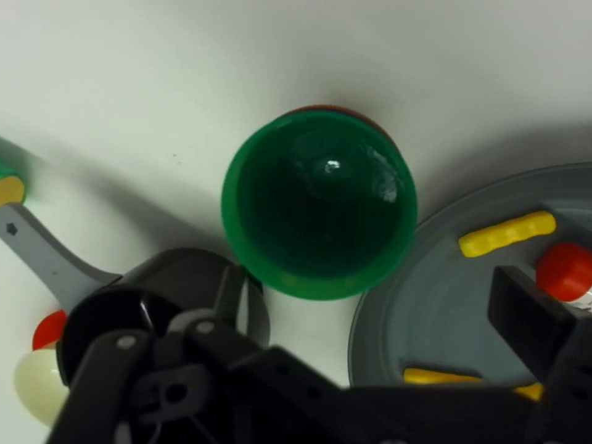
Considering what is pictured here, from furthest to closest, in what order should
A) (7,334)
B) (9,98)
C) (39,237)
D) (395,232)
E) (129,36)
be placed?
(7,334), (9,98), (129,36), (39,237), (395,232)

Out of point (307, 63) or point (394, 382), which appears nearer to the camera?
point (307, 63)

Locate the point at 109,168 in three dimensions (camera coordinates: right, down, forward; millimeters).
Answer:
(-132, -38, 314)

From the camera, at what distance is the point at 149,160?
0.308 meters

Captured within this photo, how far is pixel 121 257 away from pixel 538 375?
287mm

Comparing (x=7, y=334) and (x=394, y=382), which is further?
(x=7, y=334)

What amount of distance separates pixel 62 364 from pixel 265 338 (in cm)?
12.9

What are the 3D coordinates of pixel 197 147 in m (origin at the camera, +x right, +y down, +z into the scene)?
(-0.066, -0.050, 0.300)

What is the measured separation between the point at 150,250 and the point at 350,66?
0.191 metres

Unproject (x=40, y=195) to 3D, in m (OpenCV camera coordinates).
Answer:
(-0.190, -0.020, 0.329)

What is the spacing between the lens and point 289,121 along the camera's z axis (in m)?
0.206

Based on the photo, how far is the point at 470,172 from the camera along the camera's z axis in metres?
0.281

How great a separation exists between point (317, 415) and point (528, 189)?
0.222m

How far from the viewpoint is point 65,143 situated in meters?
0.312

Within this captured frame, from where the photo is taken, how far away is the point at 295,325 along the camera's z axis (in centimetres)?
33.5

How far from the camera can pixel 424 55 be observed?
0.263m

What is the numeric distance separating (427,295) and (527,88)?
13.8 centimetres

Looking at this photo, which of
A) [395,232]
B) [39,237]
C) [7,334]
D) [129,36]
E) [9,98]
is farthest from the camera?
[7,334]

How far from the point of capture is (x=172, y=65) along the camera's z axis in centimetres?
28.4

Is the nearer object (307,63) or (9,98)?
(307,63)

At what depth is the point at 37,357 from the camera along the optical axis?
0.338 metres

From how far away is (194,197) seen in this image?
31.3 cm

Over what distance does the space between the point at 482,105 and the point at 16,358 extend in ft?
1.356
